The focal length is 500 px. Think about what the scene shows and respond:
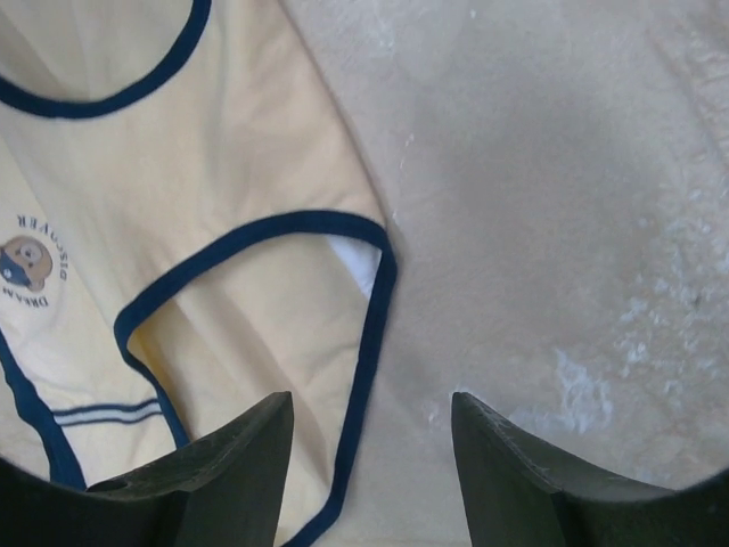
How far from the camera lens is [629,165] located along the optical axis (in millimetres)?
149

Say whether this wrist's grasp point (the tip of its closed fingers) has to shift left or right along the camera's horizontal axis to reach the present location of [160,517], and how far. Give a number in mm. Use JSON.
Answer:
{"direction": "left", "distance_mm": 24}

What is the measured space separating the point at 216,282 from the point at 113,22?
0.102 metres

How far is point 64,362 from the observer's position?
224 mm

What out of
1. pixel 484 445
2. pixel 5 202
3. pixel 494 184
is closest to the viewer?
pixel 484 445

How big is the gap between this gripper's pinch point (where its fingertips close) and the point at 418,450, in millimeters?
56

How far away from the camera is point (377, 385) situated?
18.7 cm

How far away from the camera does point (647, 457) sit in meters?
0.166

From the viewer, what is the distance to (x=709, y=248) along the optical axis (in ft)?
0.486

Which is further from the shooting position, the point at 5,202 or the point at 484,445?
the point at 5,202

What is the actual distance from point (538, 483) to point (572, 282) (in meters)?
0.103

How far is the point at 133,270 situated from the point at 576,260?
16.9 cm

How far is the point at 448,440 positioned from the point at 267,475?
0.323 ft

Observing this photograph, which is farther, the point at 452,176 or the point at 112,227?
the point at 112,227

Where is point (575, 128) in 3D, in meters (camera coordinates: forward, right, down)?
(0.151, 0.065, -0.045)

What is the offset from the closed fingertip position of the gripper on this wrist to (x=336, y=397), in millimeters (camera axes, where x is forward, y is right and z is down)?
(47, -12, 10)

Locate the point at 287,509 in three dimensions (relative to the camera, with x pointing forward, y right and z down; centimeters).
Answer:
(21.1, -3.3, 10.2)

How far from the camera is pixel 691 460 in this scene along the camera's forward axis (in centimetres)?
16.3

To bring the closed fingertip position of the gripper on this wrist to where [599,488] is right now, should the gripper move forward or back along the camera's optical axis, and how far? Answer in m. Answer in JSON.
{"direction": "back", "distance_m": 0.077}

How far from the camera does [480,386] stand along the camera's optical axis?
177mm

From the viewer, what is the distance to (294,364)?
0.194 m

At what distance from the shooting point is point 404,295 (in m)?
0.177

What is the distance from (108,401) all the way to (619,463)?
21.2cm

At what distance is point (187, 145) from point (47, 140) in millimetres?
64

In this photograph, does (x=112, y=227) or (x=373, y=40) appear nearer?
(x=373, y=40)

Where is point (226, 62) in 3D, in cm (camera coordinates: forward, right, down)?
(17.5, -4.8, -7.4)

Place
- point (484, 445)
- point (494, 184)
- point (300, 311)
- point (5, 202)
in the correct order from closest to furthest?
1. point (484, 445)
2. point (494, 184)
3. point (300, 311)
4. point (5, 202)
